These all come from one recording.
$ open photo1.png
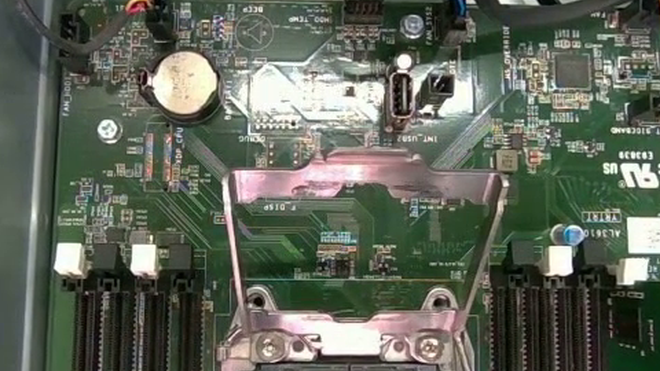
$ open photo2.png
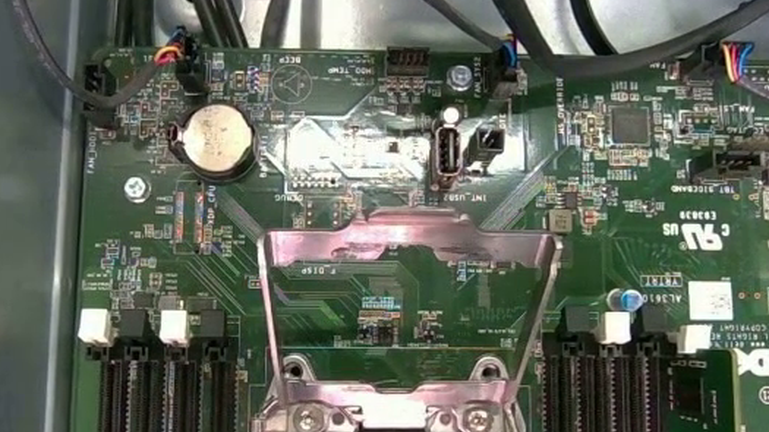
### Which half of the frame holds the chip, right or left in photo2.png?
Right

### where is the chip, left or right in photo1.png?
Right

